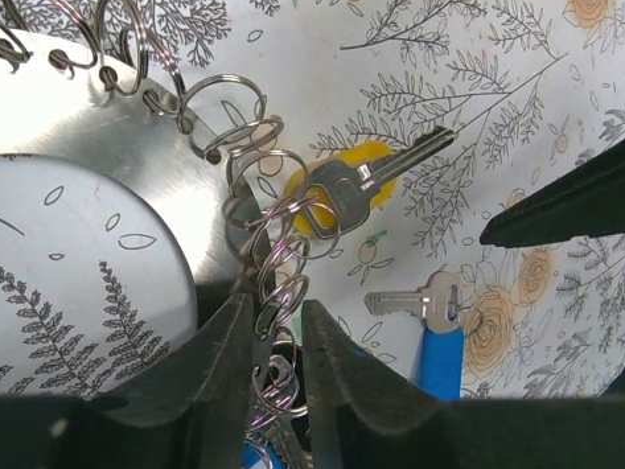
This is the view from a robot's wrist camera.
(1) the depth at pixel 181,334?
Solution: 14.5cm, roughly.
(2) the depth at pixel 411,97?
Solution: 18.9cm, roughly.
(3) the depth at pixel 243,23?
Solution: 14.4cm, roughly.
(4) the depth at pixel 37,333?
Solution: 12.1cm, roughly.
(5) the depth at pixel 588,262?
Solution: 29.0cm, roughly.
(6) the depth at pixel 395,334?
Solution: 20.1cm, roughly.
